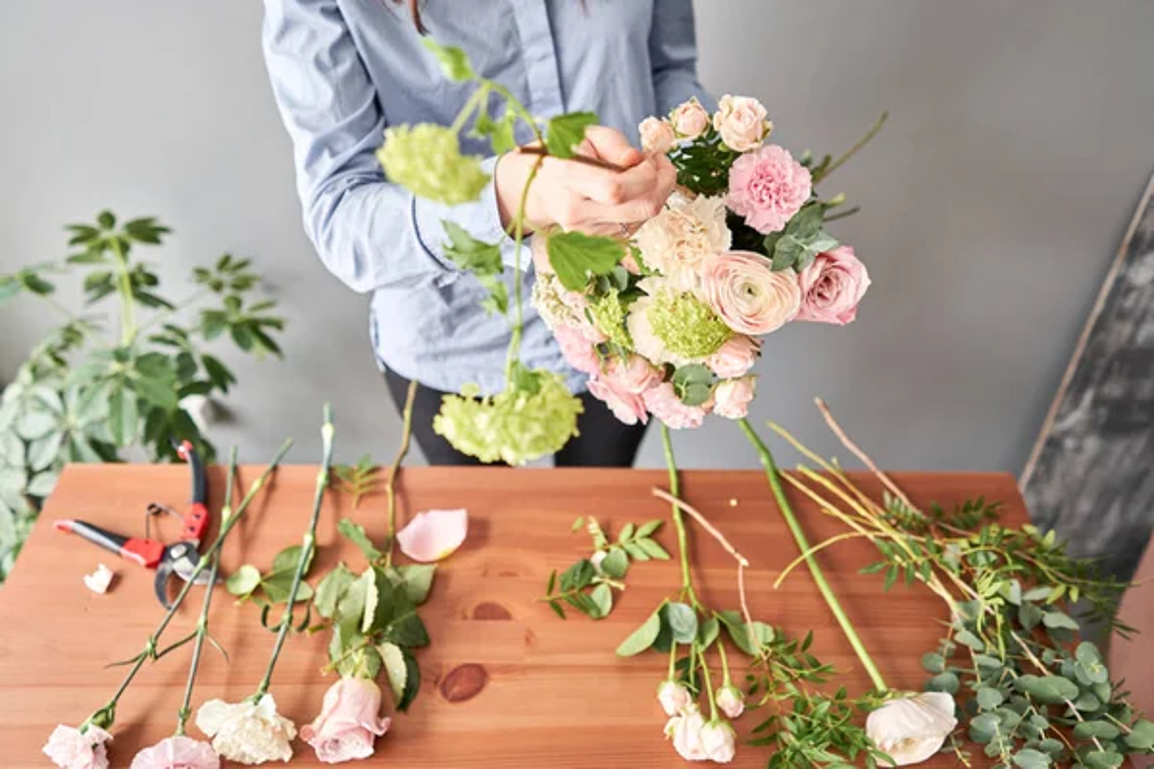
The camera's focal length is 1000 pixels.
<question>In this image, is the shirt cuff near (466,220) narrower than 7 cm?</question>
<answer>No.</answer>
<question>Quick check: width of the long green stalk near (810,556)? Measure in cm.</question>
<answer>About 0.9 cm.</answer>
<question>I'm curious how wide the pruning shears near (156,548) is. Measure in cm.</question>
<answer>About 10.2 cm.</answer>
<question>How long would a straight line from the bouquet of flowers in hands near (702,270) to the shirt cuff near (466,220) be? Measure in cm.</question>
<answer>About 21.5 cm.</answer>
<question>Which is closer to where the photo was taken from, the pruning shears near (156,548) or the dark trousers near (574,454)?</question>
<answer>The pruning shears.</answer>
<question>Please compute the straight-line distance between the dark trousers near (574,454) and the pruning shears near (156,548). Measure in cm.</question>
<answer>About 59.0 cm.</answer>
